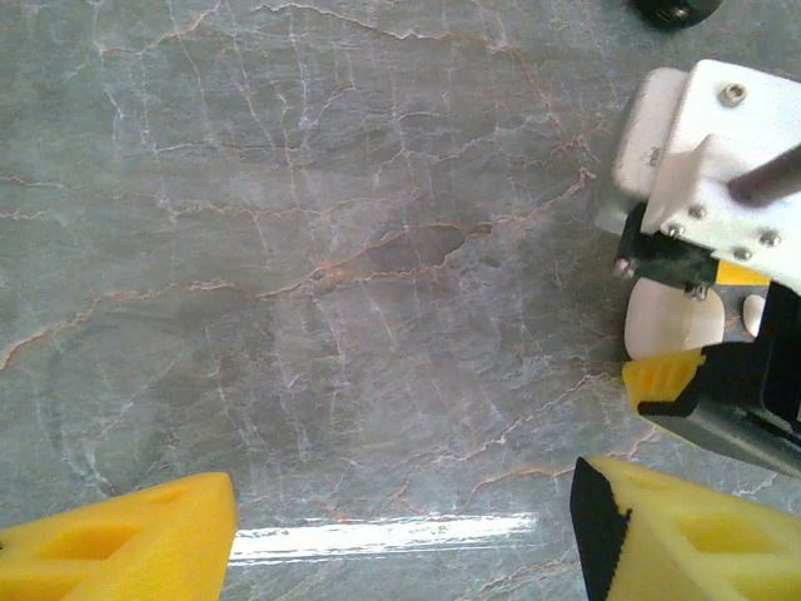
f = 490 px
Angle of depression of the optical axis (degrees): 71
